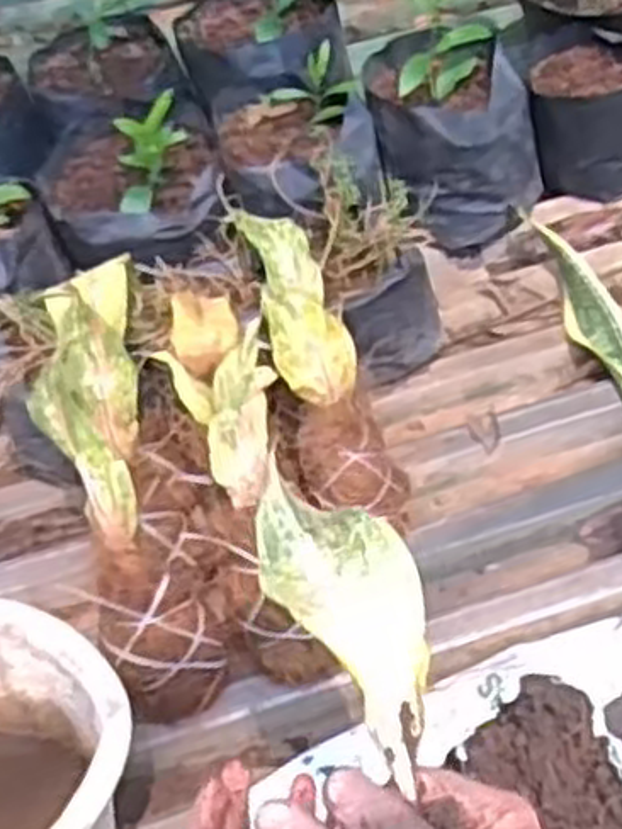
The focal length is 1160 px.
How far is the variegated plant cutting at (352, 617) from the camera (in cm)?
51.2
